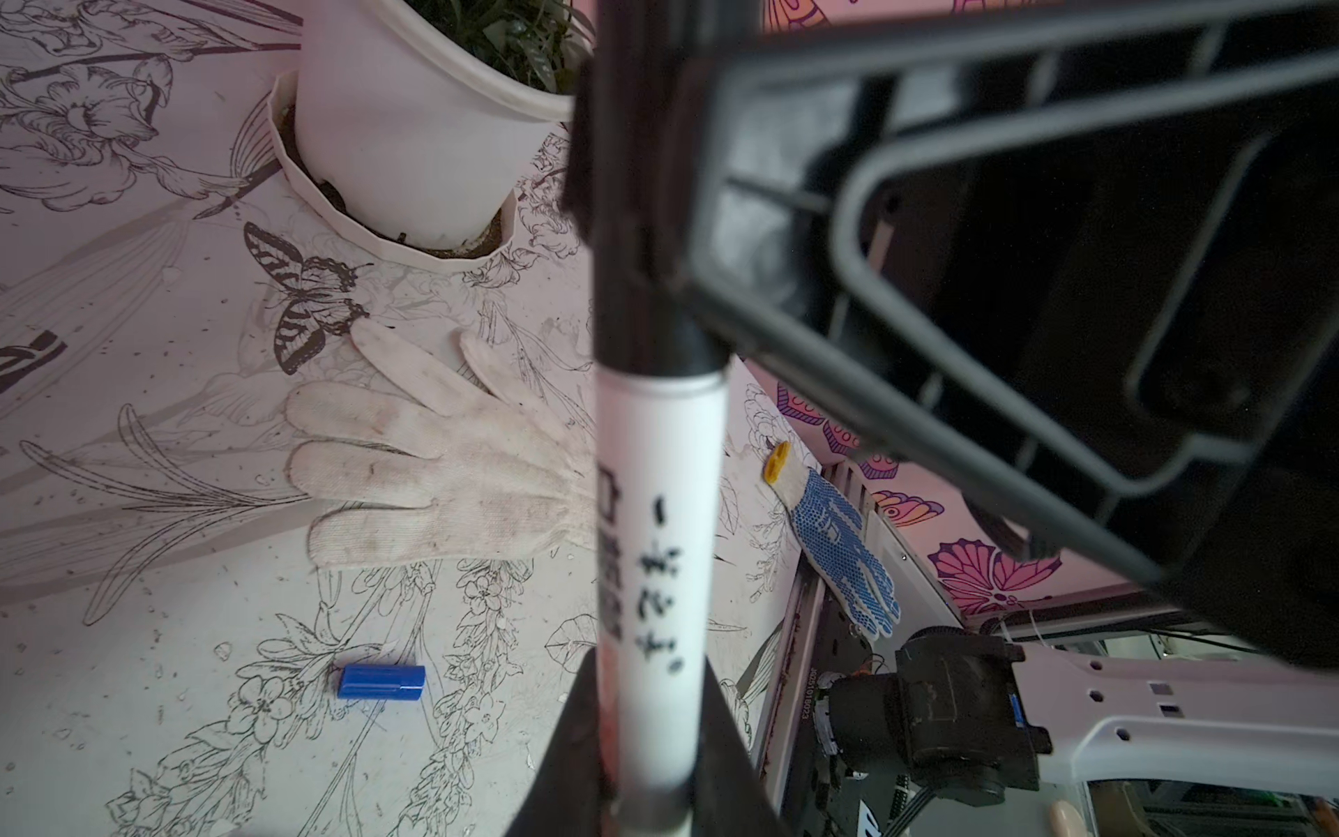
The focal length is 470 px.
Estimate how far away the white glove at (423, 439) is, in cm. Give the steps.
True size ≈ 16.4 cm
Edges: (300, 445), (576, 432)
Size in pixels = √((576 - 300)² + (445 - 432)²) = 276 px
Distance from the camera = focal length × true size / size in pixels = 470 × 16.4 / 276 = 27.9 cm
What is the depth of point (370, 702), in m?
0.21
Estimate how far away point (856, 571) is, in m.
0.49
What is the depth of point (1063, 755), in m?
0.26
